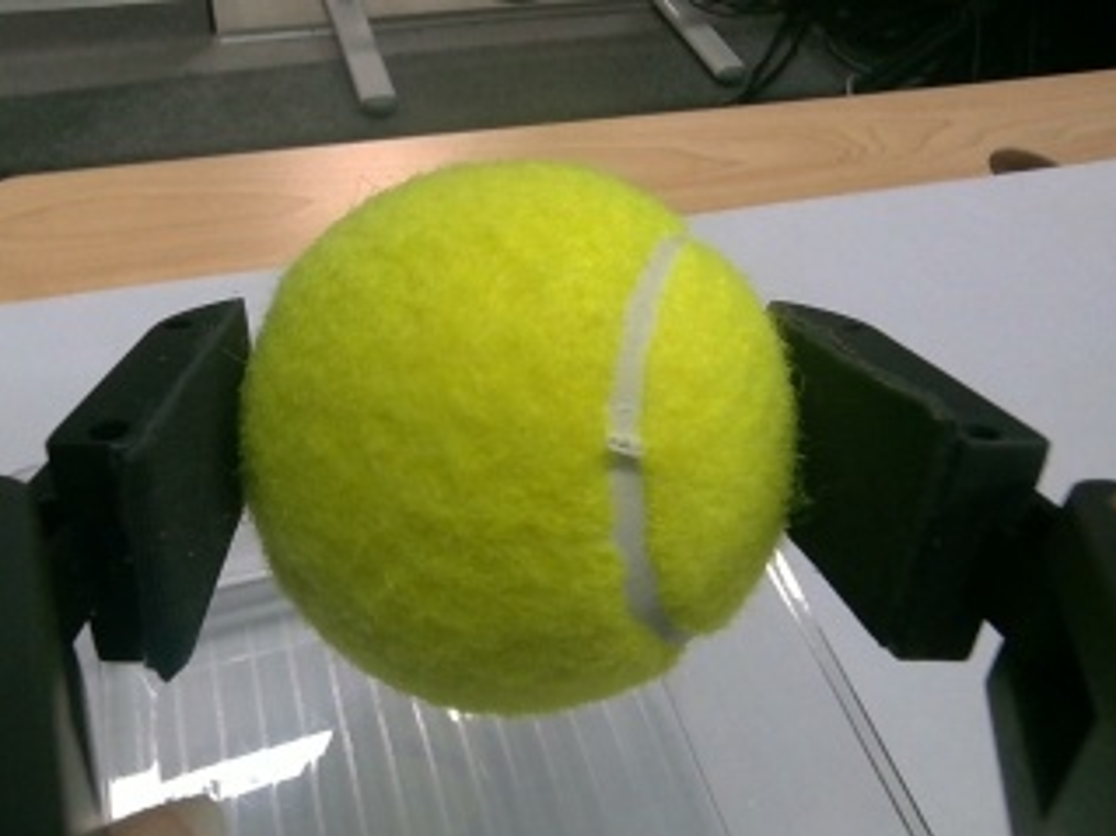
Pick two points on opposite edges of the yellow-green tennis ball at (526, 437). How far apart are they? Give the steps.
True span ≈ 6.8 cm
Edge pixels: (243, 437), (795, 437)
Span in pixels = 795 - 243 = 552 px
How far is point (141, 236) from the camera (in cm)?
32.9
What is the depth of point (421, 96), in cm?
149.9
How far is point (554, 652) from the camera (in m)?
0.082
